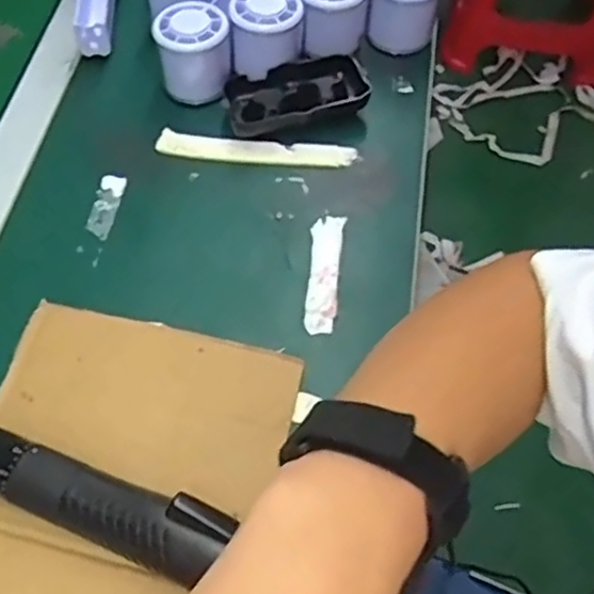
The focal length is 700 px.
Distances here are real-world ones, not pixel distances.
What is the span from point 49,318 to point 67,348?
0.026 m

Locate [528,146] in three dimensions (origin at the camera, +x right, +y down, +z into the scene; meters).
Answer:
(0.491, -0.321, 1.516)

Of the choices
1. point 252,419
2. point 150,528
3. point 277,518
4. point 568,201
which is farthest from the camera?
point 568,201

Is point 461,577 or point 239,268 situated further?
point 461,577

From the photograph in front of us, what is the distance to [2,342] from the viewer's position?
450 mm

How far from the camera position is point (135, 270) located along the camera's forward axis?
19.20 inches

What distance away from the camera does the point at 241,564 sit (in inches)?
9.31

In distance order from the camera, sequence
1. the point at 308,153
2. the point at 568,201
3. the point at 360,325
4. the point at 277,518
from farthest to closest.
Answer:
the point at 568,201 → the point at 308,153 → the point at 360,325 → the point at 277,518

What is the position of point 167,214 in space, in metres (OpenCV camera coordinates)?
(-0.096, -0.061, 0.511)

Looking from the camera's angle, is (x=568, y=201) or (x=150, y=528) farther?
(x=568, y=201)

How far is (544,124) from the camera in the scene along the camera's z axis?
5.043 feet

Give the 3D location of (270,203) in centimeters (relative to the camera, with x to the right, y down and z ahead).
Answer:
(-2.0, -6.9, 51.0)

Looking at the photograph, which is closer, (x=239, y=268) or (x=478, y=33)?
(x=239, y=268)

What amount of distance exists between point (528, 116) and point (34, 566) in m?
1.426

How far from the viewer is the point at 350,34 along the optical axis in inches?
22.69

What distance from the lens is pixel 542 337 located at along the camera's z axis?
13.26 inches

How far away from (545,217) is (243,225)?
1.167 m

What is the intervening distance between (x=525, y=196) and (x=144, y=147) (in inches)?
45.79

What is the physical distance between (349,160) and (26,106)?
0.265 m

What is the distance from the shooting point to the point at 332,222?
50.0 cm

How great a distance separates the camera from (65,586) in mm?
377

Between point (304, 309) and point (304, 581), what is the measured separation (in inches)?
9.79

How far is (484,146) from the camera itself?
1.498 meters
